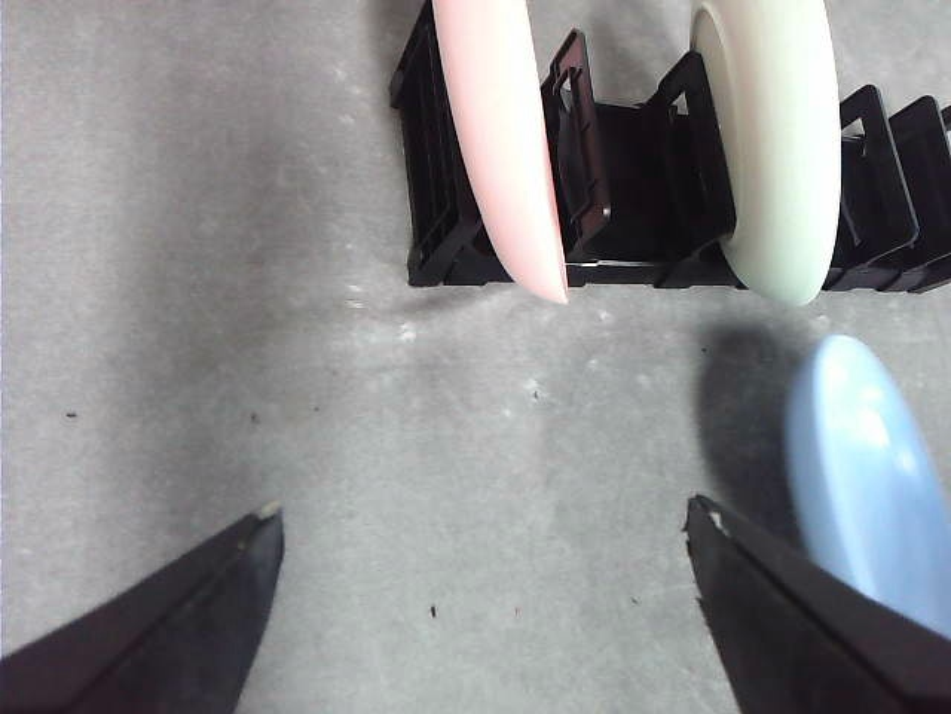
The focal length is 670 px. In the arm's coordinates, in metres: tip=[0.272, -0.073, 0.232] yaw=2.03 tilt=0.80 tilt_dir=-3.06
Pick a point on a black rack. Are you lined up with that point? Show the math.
Black rack: pixel (642, 179)
Spot straight below the gripper: (329, 582)
Error right in the picture ≈ 0.169 m
Error up in the picture ≈ 0.236 m
Picture right, in the arm's axes = (cos(yaw), sin(yaw)) = (cos(2.03), sin(2.03)) = (-0.443, 0.896)
Picture up, in the arm's axes = (-sin(yaw), cos(yaw)) = (-0.896, -0.443)
Move = error right * picture right + error up * picture up = 0.169 * (-0.443, 0.896) + 0.236 * (-0.896, -0.443) = (-0.286, 0.047) m
Goal = tip + move = (0.272, -0.073) + (-0.286, 0.047) = (-0.014, -0.026) m
Distance to move = sqrt((-0.286)^2 + 0.047^2) = 0.290 m
Lined up (within 0.02 m)? 0.290 >= 0.02, so no
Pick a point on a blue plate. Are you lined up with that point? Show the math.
Blue plate: pixel (867, 490)
Spot straight below the gripper: (329, 582)
Error right in the picture ≈ 0.282 m
Error up in the picture ≈ 0.048 m
Picture right, in the arm's axes = (cos(yaw), sin(yaw)) = (cos(2.03), sin(2.03)) = (-0.443, 0.896)
Picture up, in the arm's axes = (-sin(yaw), cos(yaw)) = (-0.896, -0.443)
Move = error right * picture right + error up * picture up = 0.282 * (-0.443, 0.896) + 0.048 * (-0.896, -0.443) = (-0.168, 0.231) m
Goal = tip + move = (0.272, -0.073) + (-0.168, 0.231) = (0.104, 0.158) m
Distance to move = sqrt((-0.168)^2 + 0.231^2) = 0.286 m
Lined up (within 0.02 m)? 0.286 >= 0.02, so no
